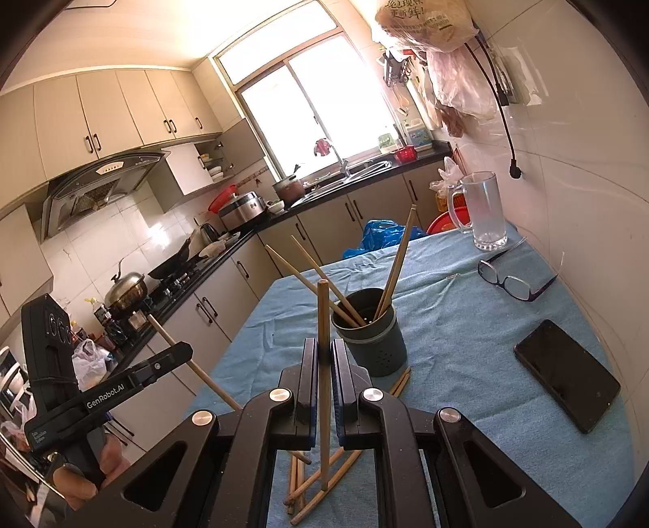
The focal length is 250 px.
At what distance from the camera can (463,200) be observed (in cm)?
105.9

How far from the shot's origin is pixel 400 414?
66mm

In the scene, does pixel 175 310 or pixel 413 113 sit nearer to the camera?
pixel 175 310

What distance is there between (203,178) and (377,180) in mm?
1313

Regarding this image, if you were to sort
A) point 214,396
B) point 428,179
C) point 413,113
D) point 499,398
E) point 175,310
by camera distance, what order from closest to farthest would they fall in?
point 499,398, point 214,396, point 175,310, point 428,179, point 413,113

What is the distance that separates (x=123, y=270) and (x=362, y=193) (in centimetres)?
160.2

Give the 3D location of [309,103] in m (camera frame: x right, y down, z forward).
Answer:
(-0.090, -1.477, 1.703)

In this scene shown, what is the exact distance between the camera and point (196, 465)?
0.144 ft

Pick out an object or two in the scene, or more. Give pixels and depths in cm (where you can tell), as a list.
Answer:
- glass mug (485, 211)
- dark holder cup (369, 333): 28.1 cm
- phone (568, 374)
- glasses (511, 280)

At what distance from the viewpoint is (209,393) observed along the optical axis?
1.436ft

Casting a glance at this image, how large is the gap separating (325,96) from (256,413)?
2.229 metres

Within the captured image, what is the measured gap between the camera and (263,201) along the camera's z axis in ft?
6.886

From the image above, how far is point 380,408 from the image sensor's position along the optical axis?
0.226ft

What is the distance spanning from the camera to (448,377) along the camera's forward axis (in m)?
0.266

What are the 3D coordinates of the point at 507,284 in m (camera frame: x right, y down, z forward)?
(0.311, 0.007, 0.328)

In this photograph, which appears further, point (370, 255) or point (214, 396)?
point (370, 255)

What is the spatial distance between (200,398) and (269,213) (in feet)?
5.200

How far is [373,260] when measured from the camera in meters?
0.620
